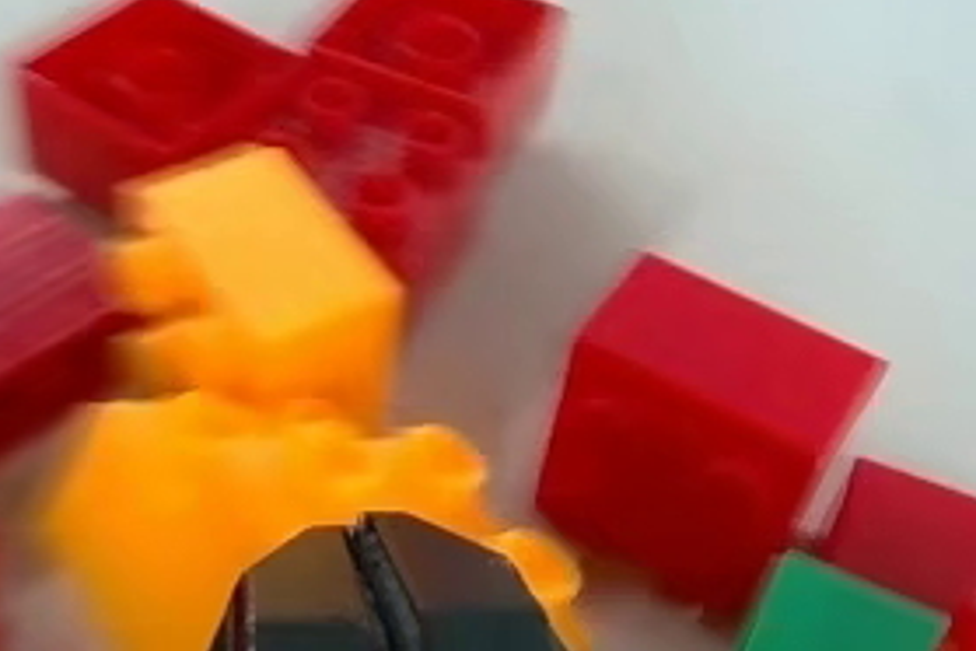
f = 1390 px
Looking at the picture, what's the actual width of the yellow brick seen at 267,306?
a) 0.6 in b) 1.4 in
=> b
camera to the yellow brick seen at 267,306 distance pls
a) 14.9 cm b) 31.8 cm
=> a
